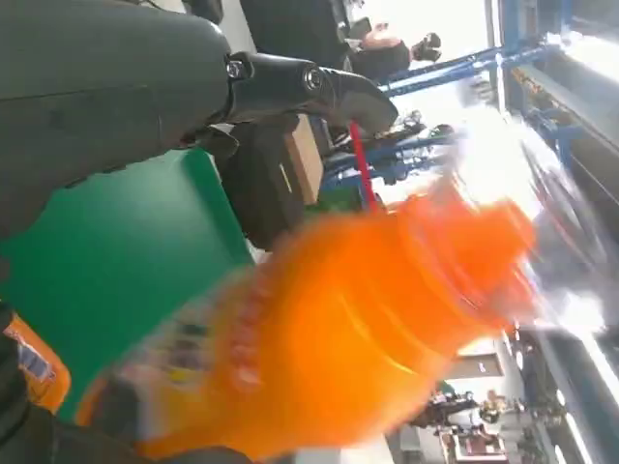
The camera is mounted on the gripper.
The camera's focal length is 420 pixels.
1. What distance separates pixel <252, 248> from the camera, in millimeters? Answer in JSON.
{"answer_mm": 887}
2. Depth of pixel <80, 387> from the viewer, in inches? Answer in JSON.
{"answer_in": 16.3}
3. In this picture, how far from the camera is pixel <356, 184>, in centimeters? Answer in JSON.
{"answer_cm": 238.5}
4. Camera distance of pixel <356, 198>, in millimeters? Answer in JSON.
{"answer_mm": 2377}
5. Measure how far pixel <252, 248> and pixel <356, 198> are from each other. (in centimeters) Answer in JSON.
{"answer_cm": 155.6}
